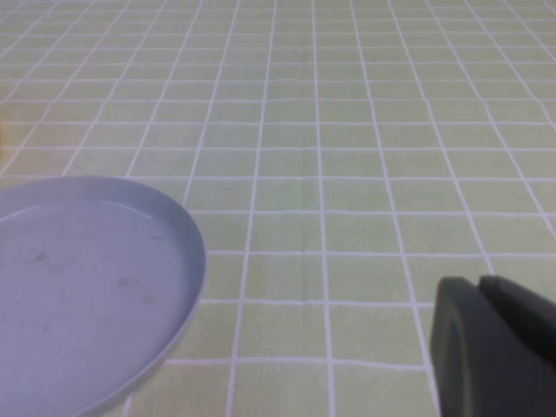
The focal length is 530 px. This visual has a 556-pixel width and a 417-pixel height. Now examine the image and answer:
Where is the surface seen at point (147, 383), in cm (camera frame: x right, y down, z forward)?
(-6.4, 8.1, 26.2)

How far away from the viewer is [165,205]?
0.351 m

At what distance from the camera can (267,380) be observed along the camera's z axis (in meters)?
0.263

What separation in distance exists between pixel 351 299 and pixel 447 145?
194 millimetres

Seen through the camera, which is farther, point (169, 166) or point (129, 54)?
point (129, 54)

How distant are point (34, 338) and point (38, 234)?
0.088 metres

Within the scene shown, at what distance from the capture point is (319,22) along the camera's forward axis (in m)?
0.673

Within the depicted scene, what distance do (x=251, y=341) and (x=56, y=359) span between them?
101 mm

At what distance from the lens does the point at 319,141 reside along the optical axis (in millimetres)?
442

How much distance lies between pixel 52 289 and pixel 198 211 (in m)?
0.107

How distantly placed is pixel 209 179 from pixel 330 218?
0.101 metres

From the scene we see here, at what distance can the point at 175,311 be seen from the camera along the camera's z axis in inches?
11.66

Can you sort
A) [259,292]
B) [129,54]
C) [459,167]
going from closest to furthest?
[259,292], [459,167], [129,54]

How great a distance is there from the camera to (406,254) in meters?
0.332

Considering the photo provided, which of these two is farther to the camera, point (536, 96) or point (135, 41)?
point (135, 41)

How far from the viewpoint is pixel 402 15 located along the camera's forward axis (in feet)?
2.242

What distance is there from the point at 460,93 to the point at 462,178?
0.484ft

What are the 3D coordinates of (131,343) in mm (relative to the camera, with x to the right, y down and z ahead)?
(-77, 65, 280)

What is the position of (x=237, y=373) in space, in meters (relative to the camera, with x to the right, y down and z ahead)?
(-0.019, 0.077, 0.266)

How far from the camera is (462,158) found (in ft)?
1.366

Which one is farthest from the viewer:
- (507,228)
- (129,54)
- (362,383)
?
(129,54)

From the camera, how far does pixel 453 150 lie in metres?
0.426

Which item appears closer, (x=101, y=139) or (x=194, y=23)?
(x=101, y=139)
